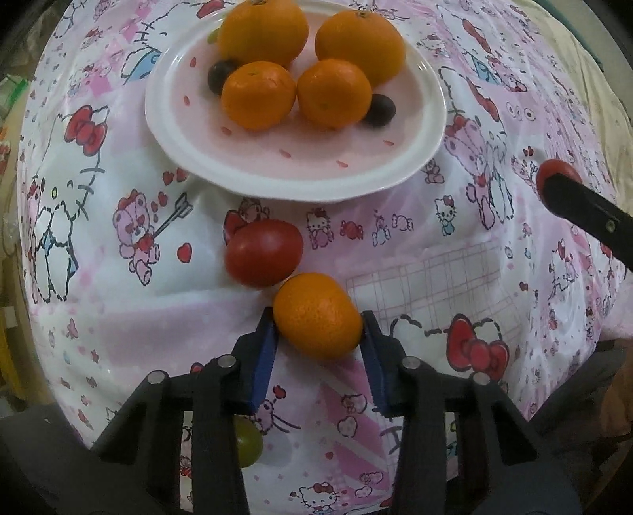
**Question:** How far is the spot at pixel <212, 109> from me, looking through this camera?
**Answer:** 122 mm

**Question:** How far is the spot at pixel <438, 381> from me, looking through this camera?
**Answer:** 63 mm

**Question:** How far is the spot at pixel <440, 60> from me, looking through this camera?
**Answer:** 143 mm

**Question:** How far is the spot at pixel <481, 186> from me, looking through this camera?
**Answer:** 142 mm

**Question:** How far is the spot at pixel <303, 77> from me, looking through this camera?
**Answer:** 109 mm

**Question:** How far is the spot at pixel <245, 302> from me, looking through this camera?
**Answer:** 120 mm

